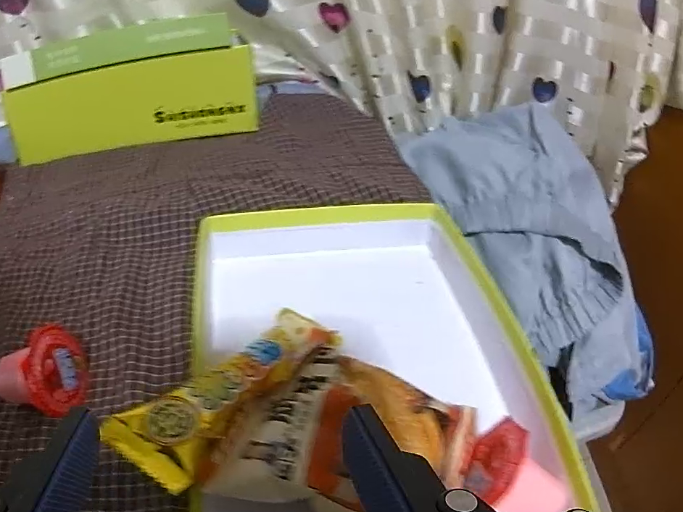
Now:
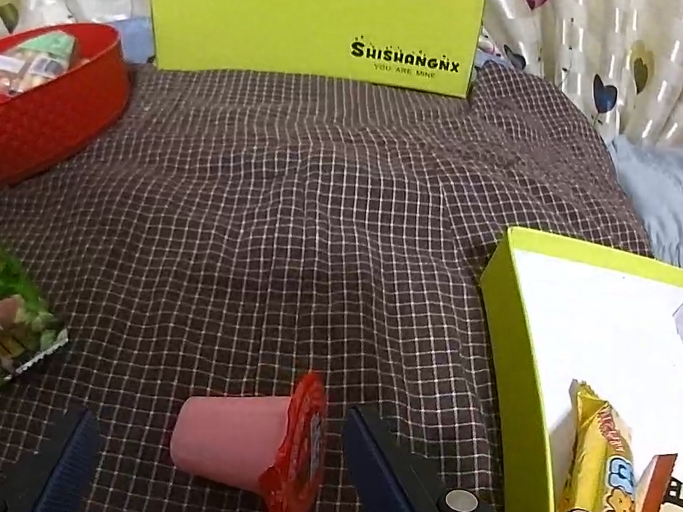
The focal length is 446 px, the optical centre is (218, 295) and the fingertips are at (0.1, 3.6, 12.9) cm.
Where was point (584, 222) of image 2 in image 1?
[328, 198]
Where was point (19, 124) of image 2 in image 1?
out of view
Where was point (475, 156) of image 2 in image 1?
[232, 176]
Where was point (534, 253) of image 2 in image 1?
[238, 229]
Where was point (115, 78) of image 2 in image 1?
out of view
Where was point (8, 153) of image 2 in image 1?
out of view
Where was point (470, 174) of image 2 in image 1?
[218, 191]
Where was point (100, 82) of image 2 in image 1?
out of view
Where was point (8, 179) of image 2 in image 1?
out of view
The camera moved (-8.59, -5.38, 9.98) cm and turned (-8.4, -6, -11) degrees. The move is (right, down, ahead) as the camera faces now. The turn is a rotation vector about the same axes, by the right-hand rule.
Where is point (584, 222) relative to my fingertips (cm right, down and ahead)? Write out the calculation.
In image 1: (328, 198)
Lens distortion: too large to triangulate
Depth ≈ 19.6 cm
Right of the camera ≈ 21.8 cm
Down from the camera ≈ -4.3 cm
Offset = (right, down, depth) - fingertips = (21.8, -4.3, 19.6) - (0.1, 3.6, 12.9) = (21.7, -7.9, 6.7) cm
Between the fingers? no
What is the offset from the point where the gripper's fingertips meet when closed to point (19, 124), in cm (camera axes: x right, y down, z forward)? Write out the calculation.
In image 1: out of view, so can't triangulate
Depth ≈ 22.7 cm
Right of the camera ≈ -11.5 cm
Down from the camera ≈ -9.9 cm
Offset = (right, down, depth) - fingertips = (-11.5, -9.9, 22.7) - (0.1, 3.6, 12.9) = (-11.6, -13.5, 9.8) cm
Between the fingers? no
